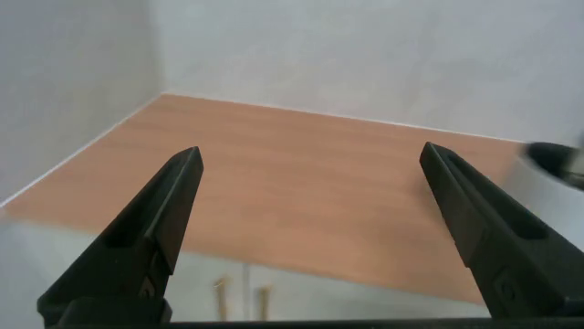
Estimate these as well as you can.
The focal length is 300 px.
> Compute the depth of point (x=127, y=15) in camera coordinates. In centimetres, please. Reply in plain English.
The range from the camera to point (x=127, y=15) is 78.0 centimetres.
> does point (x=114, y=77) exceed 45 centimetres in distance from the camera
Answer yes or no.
Yes.
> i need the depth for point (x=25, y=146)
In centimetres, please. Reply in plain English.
Looking through the camera, point (x=25, y=146) is about 57.5 centimetres away.
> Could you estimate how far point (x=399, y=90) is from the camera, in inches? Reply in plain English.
The z-distance from the camera to point (x=399, y=90) is 36.2 inches.
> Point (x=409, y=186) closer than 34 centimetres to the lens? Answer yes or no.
No.
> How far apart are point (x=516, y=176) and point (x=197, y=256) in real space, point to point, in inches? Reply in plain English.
Point (x=516, y=176) and point (x=197, y=256) are 19.9 inches apart.
